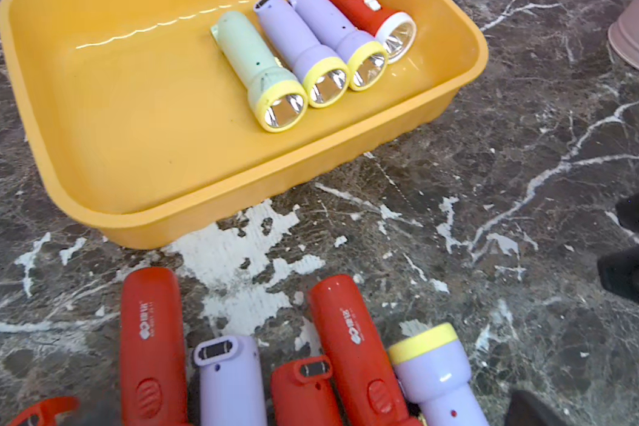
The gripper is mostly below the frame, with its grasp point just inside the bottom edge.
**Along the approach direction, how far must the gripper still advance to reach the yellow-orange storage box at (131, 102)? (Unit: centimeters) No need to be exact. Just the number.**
29

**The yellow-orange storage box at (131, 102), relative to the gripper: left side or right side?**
left

